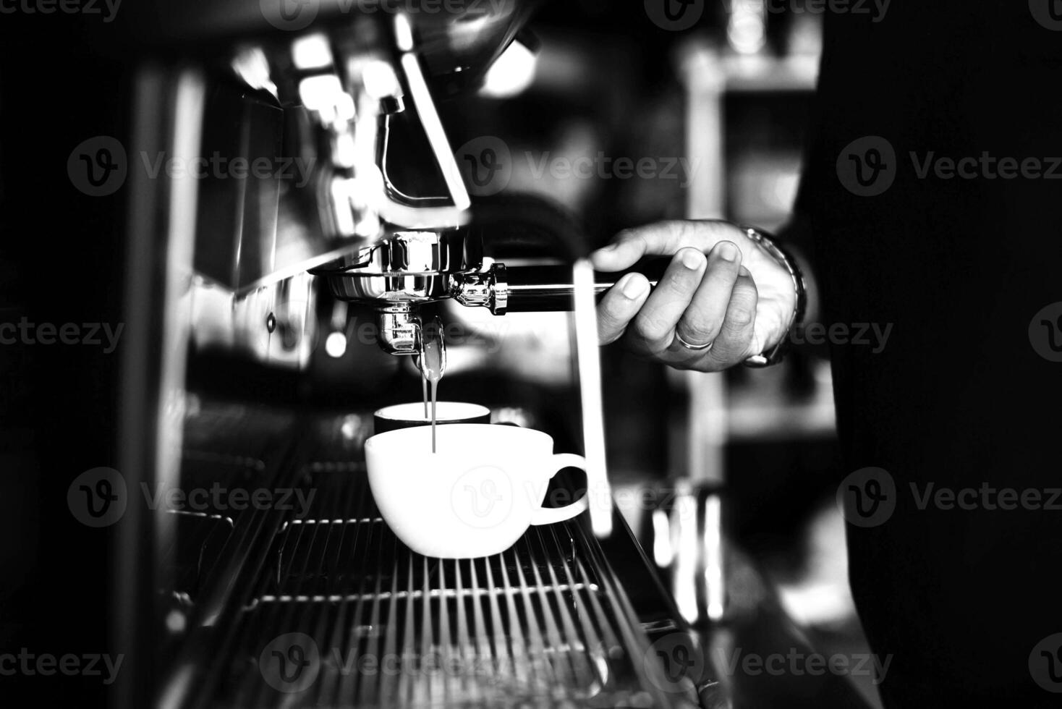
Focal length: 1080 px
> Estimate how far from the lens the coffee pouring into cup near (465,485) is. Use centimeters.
Roughly 53.7 centimetres
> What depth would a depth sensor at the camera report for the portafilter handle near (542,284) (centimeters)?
Roughly 60.5 centimetres
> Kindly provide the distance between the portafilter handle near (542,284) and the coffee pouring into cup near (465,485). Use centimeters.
Roughly 13.0 centimetres
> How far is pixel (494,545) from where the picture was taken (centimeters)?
Roughly 55.0 centimetres
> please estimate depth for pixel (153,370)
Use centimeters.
Roughly 44.0 centimetres
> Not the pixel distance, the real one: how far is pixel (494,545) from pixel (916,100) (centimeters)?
Roughly 53.7 centimetres
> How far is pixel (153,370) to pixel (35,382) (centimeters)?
Roughly 5.9 centimetres
